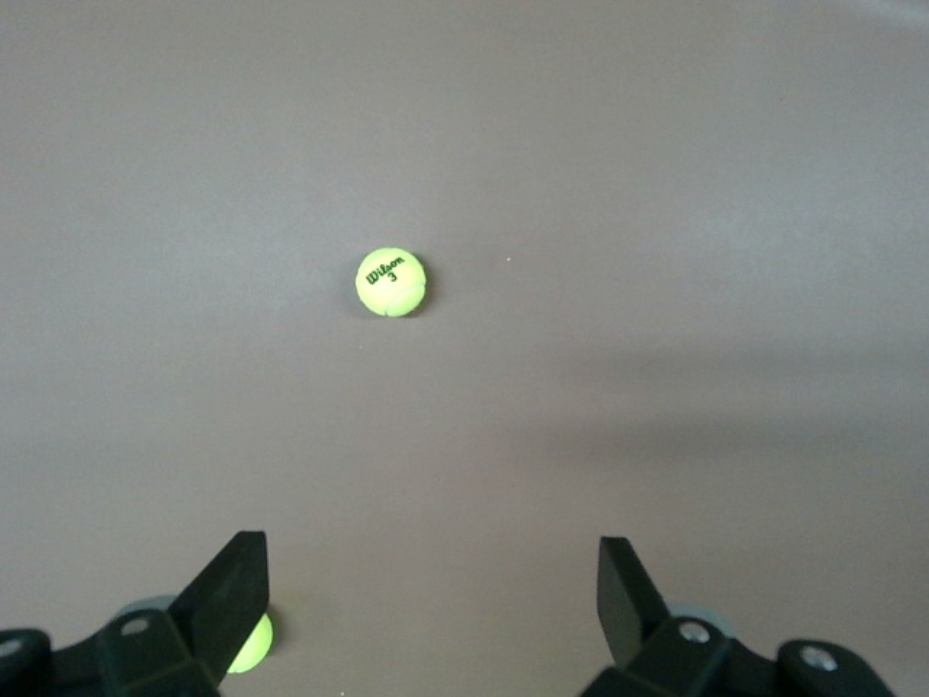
Estimate the straight-line distance from the gripper tips to the ball at (x=392, y=276). Report lengths in mm. Reply in plain English. -> Measured from the fingertips, the ball at (x=392, y=276) is 403 millimetres away.
